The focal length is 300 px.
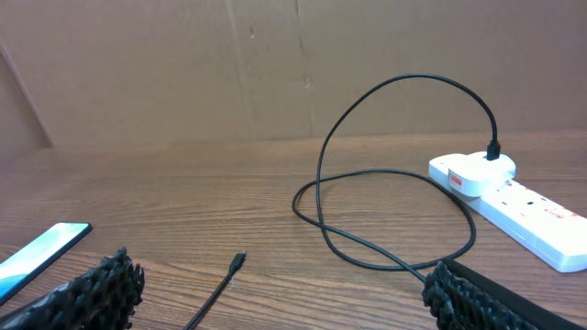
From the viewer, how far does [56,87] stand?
79.5cm

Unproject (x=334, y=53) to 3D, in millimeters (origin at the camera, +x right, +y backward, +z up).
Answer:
(82, -563, 208)

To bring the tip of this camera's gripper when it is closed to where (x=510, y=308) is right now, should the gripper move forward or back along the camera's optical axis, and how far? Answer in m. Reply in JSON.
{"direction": "back", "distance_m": 0.030}

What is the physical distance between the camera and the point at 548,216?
0.303m

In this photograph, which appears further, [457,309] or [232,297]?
[232,297]

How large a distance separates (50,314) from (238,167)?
0.521 m

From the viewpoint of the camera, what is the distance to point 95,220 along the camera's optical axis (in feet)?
1.598

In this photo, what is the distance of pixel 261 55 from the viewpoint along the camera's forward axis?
0.603 meters

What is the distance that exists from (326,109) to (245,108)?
0.182m

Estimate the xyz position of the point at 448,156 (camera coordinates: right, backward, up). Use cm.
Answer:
(23.0, -43.2, 1.0)

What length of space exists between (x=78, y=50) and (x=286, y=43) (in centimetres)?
53.4

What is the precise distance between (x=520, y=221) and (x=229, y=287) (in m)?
0.314

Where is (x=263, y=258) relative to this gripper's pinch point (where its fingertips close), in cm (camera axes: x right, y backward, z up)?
(-3.2, -25.7, -7.8)

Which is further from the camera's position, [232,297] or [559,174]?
[559,174]

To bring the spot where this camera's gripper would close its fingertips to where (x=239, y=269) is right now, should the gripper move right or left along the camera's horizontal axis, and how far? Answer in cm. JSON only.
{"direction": "left", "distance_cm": 5.8}

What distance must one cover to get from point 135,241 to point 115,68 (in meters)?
0.494

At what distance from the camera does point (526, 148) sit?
0.470 m

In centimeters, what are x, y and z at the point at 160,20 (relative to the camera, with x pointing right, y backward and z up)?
(-27.8, -62.9, 30.4)

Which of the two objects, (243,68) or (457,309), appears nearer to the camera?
(457,309)

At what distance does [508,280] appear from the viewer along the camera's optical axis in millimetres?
275

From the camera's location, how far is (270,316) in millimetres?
283

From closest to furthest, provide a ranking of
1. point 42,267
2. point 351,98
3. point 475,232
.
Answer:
point 475,232 → point 42,267 → point 351,98

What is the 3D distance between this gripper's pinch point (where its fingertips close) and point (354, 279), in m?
0.237

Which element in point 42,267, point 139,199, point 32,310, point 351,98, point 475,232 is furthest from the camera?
point 351,98

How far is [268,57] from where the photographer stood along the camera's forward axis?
0.602m

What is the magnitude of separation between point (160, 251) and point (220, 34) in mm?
439

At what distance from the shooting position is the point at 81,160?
76.1 cm
